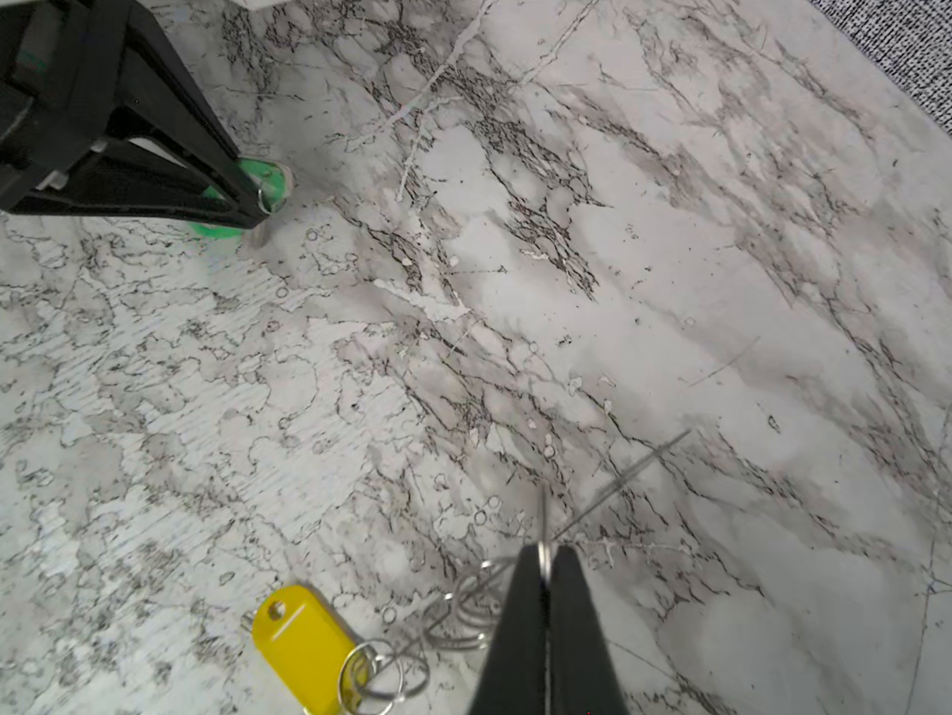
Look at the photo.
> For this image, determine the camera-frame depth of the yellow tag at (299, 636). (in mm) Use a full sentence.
The camera sees the yellow tag at (299, 636) at a depth of 191 millimeters.
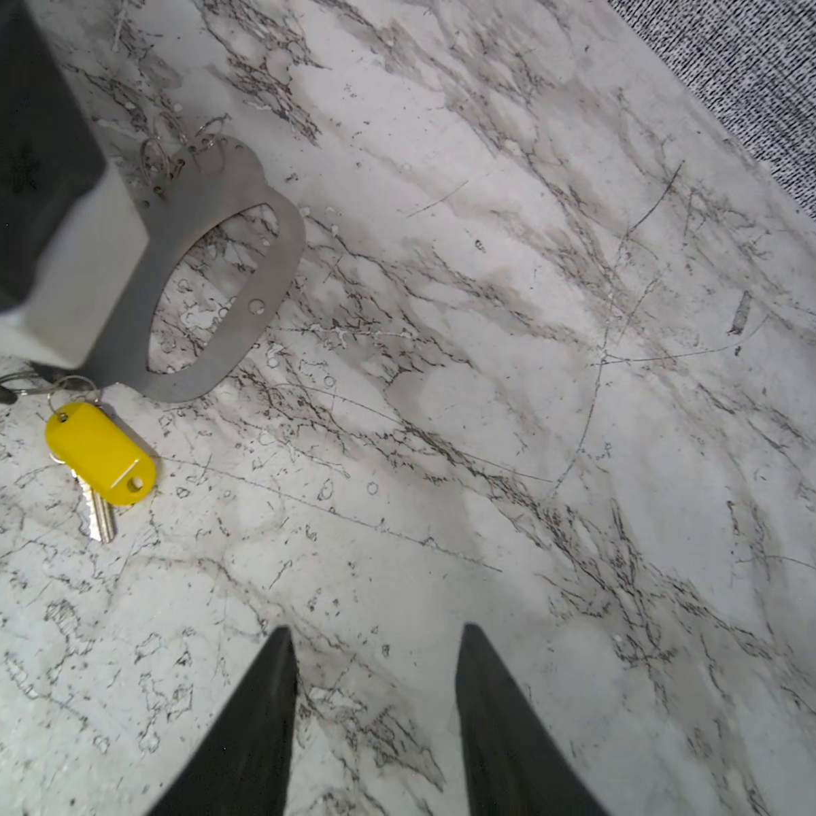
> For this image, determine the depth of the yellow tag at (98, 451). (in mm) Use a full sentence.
The camera sees the yellow tag at (98, 451) at a depth of 186 millimeters.
